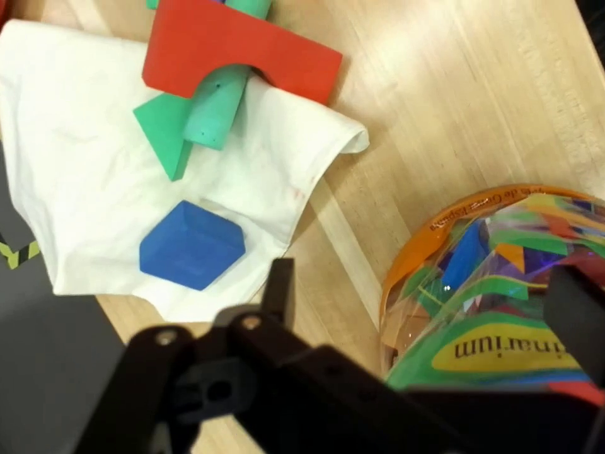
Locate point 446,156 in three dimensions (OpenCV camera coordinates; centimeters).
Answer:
(13.6, -6.7, 42.5)

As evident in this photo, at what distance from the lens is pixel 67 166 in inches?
19.10

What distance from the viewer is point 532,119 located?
39.5 cm

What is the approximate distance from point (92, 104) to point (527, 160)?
424 millimetres

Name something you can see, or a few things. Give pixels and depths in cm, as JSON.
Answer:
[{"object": "white cloth", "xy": [80, 157], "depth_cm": 48.3}, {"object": "blue block", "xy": [192, 244], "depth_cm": 45.6}]

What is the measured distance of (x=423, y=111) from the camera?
42.1 centimetres

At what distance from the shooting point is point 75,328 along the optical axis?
6.629 ft

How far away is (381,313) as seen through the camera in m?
0.470

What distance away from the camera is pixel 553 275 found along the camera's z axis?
15.0 cm

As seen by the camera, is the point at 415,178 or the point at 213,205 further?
the point at 213,205

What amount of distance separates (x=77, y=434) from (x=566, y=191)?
7.879 feet

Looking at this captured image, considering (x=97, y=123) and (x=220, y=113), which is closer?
(x=220, y=113)

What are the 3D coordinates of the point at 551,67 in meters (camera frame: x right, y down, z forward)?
(0.213, -0.136, 0.381)

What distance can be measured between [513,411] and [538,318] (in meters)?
0.154

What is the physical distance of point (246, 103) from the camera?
0.429 m

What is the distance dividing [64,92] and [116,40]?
0.074 meters

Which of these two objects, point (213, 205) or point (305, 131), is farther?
point (213, 205)

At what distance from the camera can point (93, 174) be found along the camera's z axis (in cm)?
48.1
